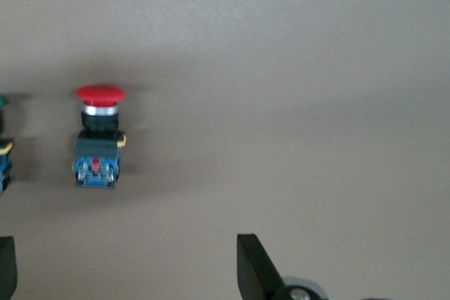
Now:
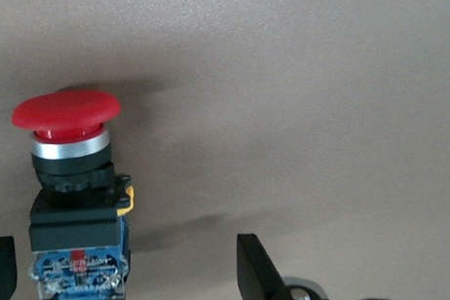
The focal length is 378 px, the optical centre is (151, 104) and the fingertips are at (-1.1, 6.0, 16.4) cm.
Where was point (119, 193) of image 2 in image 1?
[118, 136]
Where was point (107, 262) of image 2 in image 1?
[109, 166]
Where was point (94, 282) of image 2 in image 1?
[101, 177]
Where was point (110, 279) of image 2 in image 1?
[109, 176]
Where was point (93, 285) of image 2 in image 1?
[100, 178]
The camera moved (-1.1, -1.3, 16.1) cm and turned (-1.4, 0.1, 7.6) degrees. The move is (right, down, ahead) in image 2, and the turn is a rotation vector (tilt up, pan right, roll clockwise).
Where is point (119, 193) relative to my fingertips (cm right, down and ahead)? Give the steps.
In image 1: (118, 136)
Lens distortion: small
With the camera's turn undone = (118, 136) rotated by (1.4, -0.1, -7.6) degrees = (121, 131)
Disparity in y = 131 - 193 = -62 px
Pixels from centre = 131 - 104 = 27 px
Depth = (focal length · move down - pixels from centre · move ahead) / disparity = (378 · (-1.3) - 27 · 16.1) / (-62) = (-491.4 - 434.7) / (-62) = -926.1 / (-62) = 14.9 cm
Right of the camera = (x - centre x) · depth / focal length = (119 - 151) · 14.9 / 378 = -1.3 cm
Down from the camera = (y - centre y) · depth / focal length = (193 - 104) · 14.9 / 378 = 3.5 cm
From the fingertips = (right, down, depth) - fingertips = (-1.3, 3.5, 14.9) - (-1.1, 6.0, 16.4) = (-0.2, -2.5, -1.5) cm
Between the fingers? no
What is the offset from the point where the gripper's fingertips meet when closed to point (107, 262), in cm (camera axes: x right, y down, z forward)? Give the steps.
In image 1: (109, 166)
Lens distortion: small
With the camera's turn undone = (109, 166) rotated by (1.4, -0.1, -7.6) degrees = (116, 162)
Disparity in y = 162 - 262 = -100 px
Pixels from centre = 162 - 104 = 58 px
Depth = (focal length · move down - pixels from centre · move ahead) / disparity = (378 · (-1.3) - 58 · 16.1) / (-100) = (-491.4 - 933.8) / (-100) = -1425.2 / (-100) = 14.3 cm
Right of the camera = (x - centre x) · depth / focal length = (107 - 151) · 14.3 / 378 = -1.7 cm
Down from the camera = (y - centre y) · depth / focal length = (262 - 104) · 14.3 / 378 = 6.0 cm
From the fingertips = (right, down, depth) - fingertips = (-1.7, 6.0, 14.3) - (-1.1, 6.0, 16.4) = (-0.6, 0.0, -2.1) cm
Between the fingers? yes
